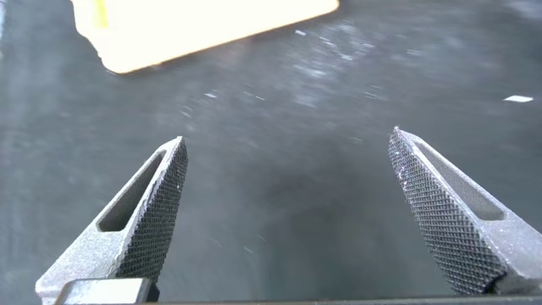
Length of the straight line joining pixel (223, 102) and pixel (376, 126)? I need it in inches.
They're about 8 inches apart.
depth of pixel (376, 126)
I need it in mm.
Around 352 millimetres.
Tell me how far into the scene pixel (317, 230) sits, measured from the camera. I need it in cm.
Maybe 29 centimetres.
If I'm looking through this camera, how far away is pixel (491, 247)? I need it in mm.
Roughly 68 millimetres.
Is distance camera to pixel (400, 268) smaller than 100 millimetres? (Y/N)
N
